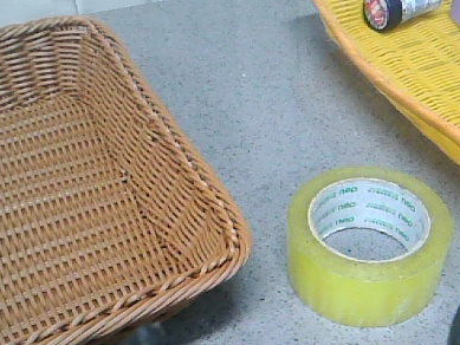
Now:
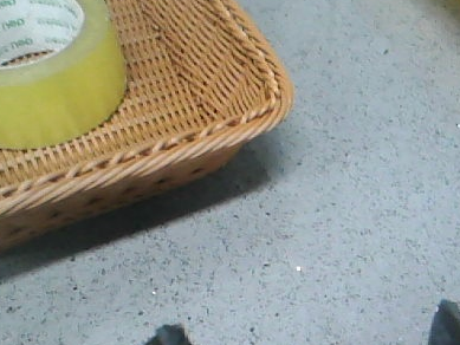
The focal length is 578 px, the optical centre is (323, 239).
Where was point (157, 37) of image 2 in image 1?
[124, 180]
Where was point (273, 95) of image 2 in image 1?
[232, 244]
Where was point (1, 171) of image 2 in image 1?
out of view
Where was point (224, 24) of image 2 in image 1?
[186, 173]
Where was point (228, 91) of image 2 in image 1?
[191, 234]
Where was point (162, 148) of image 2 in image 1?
[123, 306]
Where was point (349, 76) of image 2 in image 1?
hidden
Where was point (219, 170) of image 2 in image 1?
[183, 311]
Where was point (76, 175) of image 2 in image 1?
[35, 339]
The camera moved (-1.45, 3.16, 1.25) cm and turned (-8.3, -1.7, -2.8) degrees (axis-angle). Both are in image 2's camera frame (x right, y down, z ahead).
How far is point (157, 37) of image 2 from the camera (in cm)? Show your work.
In image 1: (124, 180)
Lens distortion: small
Corrected for the turn = (124, 180) rotated by (8.3, 1.7, 2.8) degrees = (143, 85)
Shift in y = 85 − 37 = 48 px
Pixels from centre = 85 − 239 = -154 px
Depth = (focal length × move down − pixels from centre × move ahead) / shift = (578 × 3.16 − (-154) × 1.25) / 48 = (1826.48 − (-192.5)) / 48 = 2018.98 / 48 = 42.1 cm
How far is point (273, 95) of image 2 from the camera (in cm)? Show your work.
In image 1: (232, 244)
Lens distortion: small
Corrected for the turn = (232, 244) rotated by (8.3, 1.7, 2.8) degrees = (251, 156)
Shift in y = 156 − 95 = 61 px
Pixels from centre = 156 − 239 = -83 px
Depth = (focal length × move down − pixels from centre × move ahead) / shift = (578 × 3.16 − (-83) × 1.25) / 61 = (1826.48 − (-103.75)) / 61 = 1930.23 / 61 = 31.6 cm
